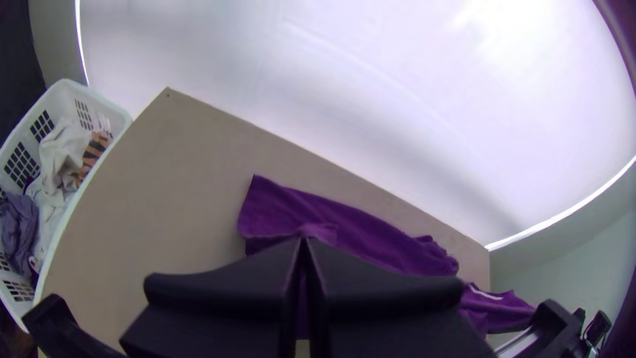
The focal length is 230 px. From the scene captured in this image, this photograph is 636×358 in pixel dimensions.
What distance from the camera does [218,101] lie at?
0.492 meters

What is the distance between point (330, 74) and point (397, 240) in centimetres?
38.5

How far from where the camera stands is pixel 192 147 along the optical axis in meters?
0.402

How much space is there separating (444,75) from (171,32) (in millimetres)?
546

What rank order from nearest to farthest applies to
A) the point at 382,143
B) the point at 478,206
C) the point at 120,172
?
the point at 120,172 < the point at 382,143 < the point at 478,206

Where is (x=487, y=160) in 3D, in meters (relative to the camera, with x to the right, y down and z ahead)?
(0.471, -0.057, 0.439)

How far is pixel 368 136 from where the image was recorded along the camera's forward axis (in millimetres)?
493

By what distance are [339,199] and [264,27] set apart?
1.224 ft

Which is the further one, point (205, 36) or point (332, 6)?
point (205, 36)

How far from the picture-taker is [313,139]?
1.759ft

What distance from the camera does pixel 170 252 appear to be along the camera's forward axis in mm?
306

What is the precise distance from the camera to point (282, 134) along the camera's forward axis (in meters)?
0.543

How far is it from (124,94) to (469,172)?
1.024 meters

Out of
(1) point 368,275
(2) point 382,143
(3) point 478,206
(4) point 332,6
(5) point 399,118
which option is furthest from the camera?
(3) point 478,206

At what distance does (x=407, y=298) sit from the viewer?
37mm

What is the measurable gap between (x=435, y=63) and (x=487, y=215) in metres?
0.624

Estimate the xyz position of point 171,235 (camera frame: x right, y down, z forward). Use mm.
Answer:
(-210, 83, 318)

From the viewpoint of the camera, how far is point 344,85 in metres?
0.402

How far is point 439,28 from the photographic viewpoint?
0.831 feet

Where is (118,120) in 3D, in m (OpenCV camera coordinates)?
(-0.416, -0.143, 0.379)

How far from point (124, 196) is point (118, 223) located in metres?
0.050

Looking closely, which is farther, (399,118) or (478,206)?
(478,206)
